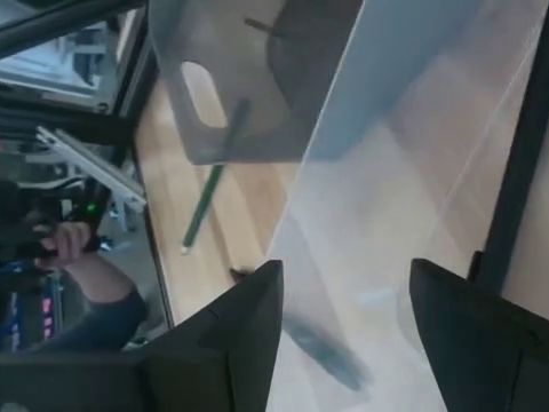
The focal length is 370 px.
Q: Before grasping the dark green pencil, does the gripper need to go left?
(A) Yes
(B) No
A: (A) Yes
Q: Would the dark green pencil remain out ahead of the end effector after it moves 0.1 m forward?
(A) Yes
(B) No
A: (A) Yes
